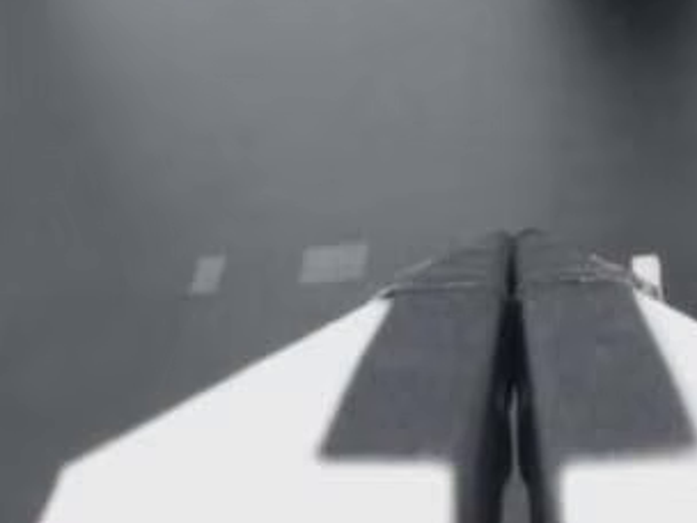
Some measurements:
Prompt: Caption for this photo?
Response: Gripper over a plain grey surface

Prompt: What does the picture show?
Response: A blurry view of a white gripper with dark grey fingers over a grey surface with a few small pale patches.

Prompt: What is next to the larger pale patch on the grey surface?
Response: A smaller pale patch is to its left.

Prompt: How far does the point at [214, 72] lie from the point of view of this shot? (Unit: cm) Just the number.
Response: 62.4

